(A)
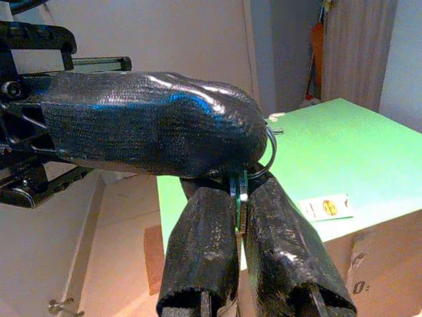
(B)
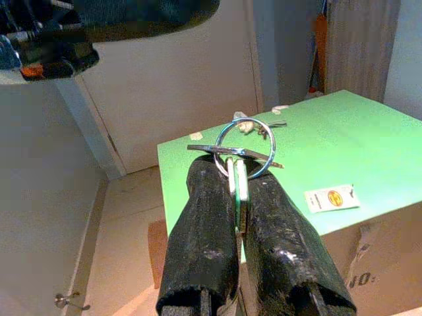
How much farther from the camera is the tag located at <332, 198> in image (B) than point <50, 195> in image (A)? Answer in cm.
35.8
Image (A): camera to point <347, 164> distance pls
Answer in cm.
55.4
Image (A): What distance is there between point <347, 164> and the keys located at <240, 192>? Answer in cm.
54.9
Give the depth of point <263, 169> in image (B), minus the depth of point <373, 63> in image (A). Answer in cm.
-76.5
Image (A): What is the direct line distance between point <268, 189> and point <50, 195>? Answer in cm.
8.4
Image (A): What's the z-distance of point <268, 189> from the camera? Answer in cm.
8.0
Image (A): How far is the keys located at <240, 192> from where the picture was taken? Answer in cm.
8.1
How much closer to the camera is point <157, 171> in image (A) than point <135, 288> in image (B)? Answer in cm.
85.4
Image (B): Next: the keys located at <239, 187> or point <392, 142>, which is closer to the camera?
keys located at <239, 187>
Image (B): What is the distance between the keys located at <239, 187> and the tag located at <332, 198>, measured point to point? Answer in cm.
44.3
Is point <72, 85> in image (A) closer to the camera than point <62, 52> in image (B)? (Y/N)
Y
